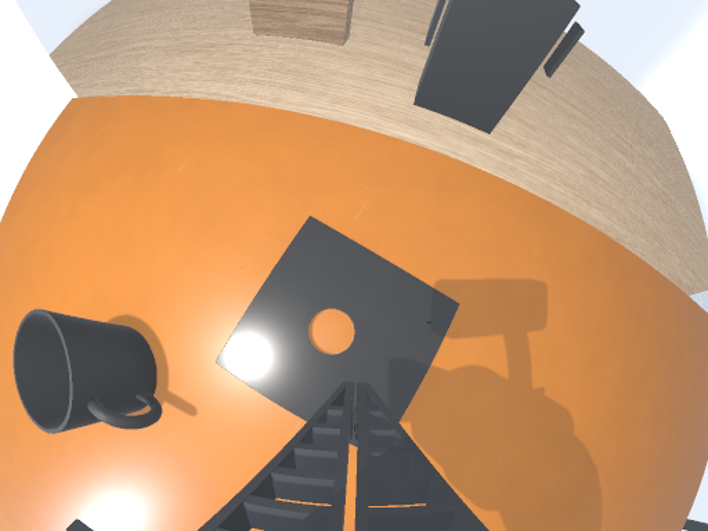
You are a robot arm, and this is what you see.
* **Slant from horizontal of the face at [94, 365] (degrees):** 90
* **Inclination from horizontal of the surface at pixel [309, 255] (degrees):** 0
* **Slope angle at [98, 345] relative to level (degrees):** 90
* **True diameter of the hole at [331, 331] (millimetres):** 40
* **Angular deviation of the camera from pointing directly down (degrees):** 17
